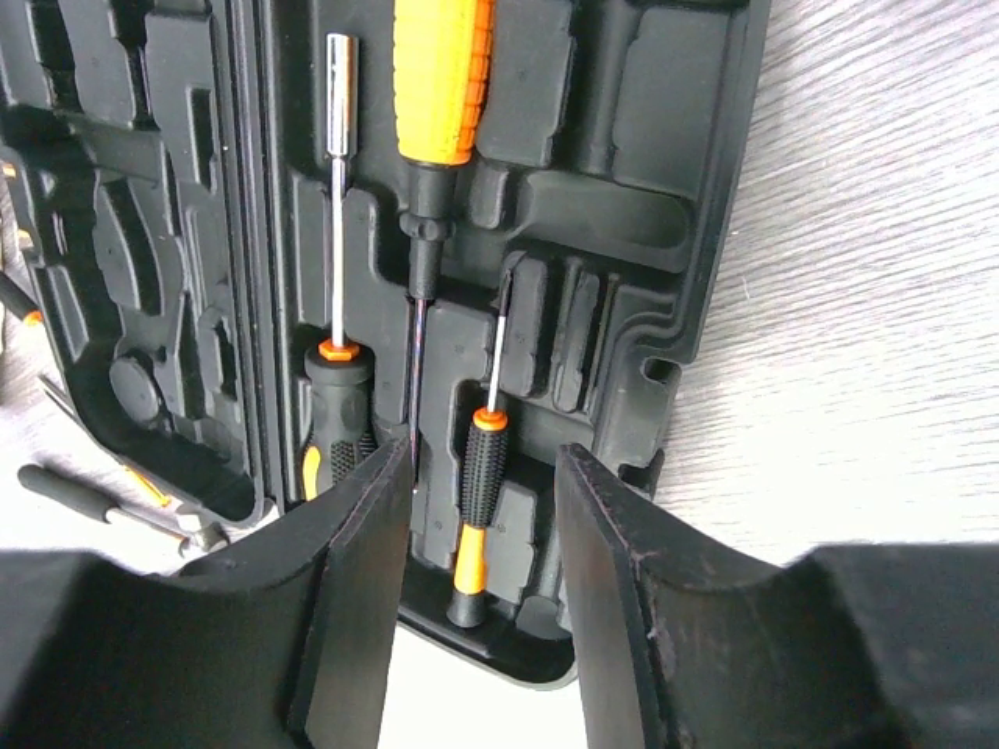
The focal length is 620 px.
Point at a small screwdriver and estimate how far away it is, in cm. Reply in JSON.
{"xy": [484, 467], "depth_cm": 20.2}
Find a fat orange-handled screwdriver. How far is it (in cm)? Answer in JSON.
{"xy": [442, 35], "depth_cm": 15.0}
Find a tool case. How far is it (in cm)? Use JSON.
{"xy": [164, 120], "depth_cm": 21.5}
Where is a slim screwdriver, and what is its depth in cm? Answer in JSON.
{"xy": [337, 365], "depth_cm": 21.5}
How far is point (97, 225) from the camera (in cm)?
28.2
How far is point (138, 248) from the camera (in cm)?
26.8
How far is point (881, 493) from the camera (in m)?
0.171
